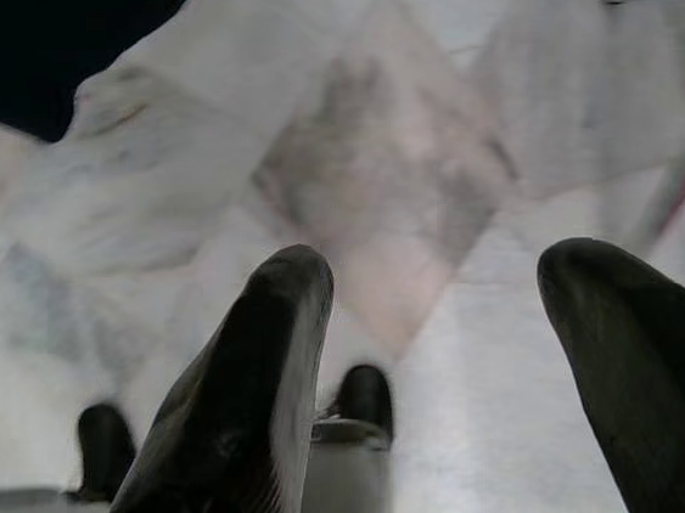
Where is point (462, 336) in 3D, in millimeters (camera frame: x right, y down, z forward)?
(156, 104, 629)

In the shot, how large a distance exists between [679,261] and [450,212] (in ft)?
0.977

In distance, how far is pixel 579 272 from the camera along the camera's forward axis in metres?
0.086

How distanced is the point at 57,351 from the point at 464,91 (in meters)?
0.665

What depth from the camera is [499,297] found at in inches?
24.78

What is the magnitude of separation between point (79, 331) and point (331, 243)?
36.9 centimetres

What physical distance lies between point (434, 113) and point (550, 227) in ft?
0.716

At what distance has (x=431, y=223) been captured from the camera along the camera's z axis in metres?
0.651

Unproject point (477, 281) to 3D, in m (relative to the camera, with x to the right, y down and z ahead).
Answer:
(0.177, 0.033, 0.635)

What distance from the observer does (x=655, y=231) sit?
2.033 ft

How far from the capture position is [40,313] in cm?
69.9

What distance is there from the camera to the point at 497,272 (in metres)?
0.634

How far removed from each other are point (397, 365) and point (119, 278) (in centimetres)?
40.0

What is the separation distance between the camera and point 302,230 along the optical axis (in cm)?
67.0

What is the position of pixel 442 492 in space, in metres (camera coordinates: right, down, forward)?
(0.127, 0.300, 0.613)

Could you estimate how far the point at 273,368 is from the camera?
0.205 feet

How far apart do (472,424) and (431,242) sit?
0.786ft

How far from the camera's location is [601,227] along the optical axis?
62.6cm
